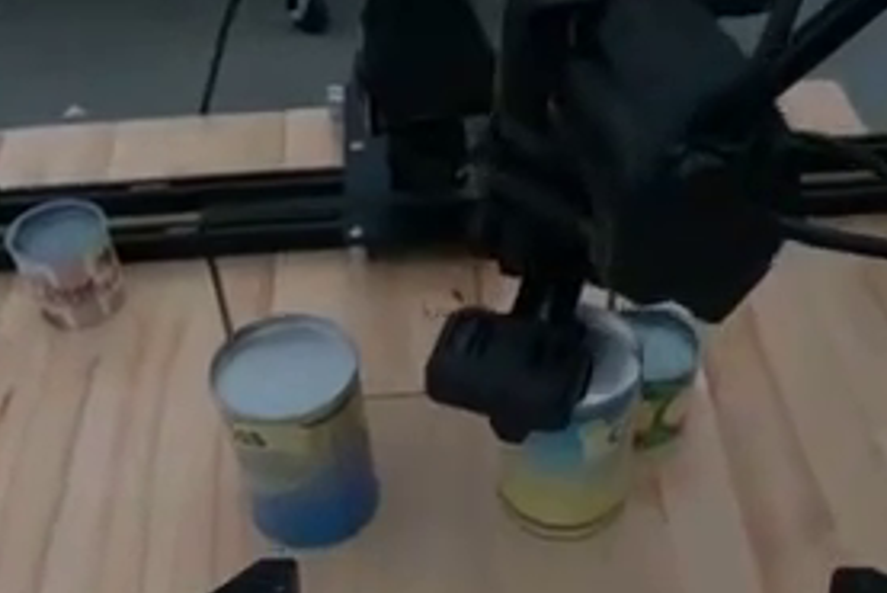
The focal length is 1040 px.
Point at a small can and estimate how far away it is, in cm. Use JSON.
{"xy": [59, 238], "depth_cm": 68.6}
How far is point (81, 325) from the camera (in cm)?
70.5
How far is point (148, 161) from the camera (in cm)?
82.0
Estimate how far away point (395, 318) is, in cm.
71.0
